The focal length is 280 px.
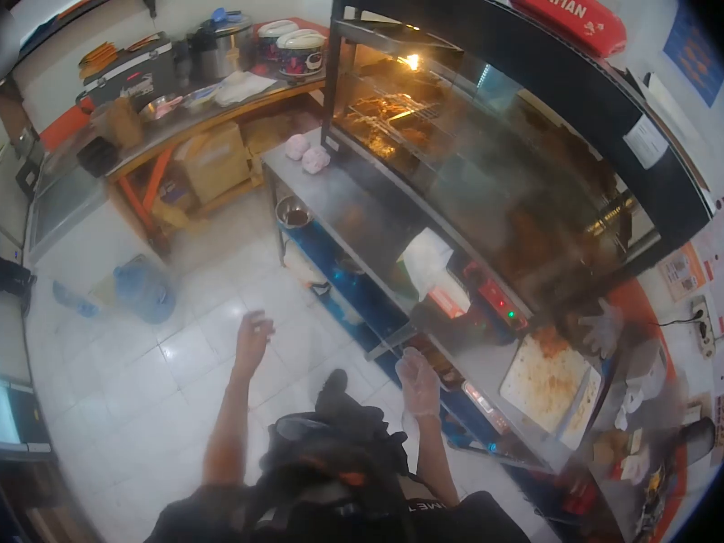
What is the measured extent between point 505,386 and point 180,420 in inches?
64.11

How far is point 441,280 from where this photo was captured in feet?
2.37

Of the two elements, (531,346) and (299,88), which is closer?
(531,346)

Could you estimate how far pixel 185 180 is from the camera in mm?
1231

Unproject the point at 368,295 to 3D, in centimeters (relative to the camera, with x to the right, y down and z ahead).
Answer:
(2.8, 9.7, 113.4)

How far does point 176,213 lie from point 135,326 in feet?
2.23

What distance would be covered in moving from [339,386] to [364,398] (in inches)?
8.18

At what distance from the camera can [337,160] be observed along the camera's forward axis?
0.89 m

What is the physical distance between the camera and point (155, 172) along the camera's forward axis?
3.417 feet

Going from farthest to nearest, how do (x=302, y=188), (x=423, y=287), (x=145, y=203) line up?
(x=145, y=203), (x=302, y=188), (x=423, y=287)

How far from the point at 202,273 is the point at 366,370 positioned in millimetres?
1074

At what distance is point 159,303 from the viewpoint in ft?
3.96

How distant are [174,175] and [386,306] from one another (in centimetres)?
126.1

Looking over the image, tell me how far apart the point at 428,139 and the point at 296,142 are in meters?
0.43

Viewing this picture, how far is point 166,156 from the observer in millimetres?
1017

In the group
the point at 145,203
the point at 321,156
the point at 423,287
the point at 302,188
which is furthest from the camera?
the point at 145,203

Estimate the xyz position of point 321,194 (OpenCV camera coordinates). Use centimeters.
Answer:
(-13.6, -26.3, 92.6)

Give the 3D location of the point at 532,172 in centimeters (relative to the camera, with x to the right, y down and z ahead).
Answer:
(47.5, -26.7, 63.1)

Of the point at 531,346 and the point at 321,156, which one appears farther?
the point at 321,156

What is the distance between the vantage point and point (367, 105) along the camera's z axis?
763 mm

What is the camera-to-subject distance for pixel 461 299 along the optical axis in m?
0.73

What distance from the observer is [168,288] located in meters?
1.29
